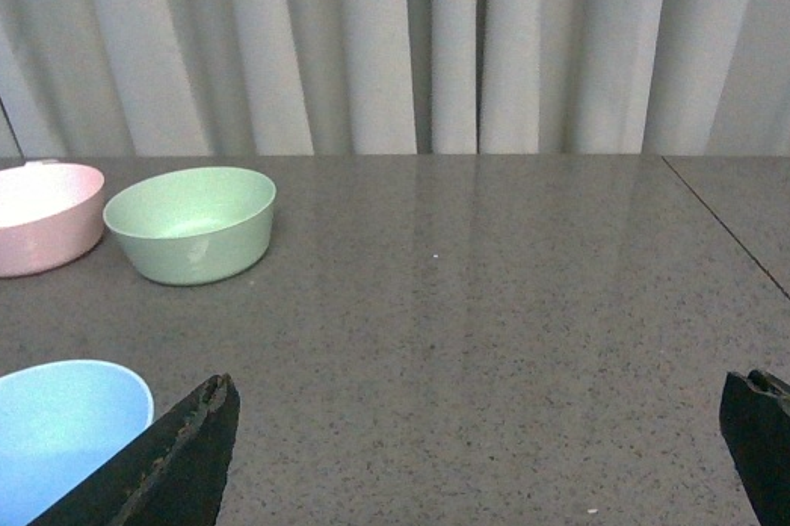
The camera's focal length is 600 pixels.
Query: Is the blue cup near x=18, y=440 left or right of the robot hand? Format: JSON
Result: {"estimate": "left"}
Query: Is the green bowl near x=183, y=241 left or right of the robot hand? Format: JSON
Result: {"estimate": "left"}
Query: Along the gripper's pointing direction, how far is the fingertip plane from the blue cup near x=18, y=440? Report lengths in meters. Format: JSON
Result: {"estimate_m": 0.080}
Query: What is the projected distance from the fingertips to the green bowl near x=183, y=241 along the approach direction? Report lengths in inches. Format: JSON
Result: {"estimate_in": 10.1}
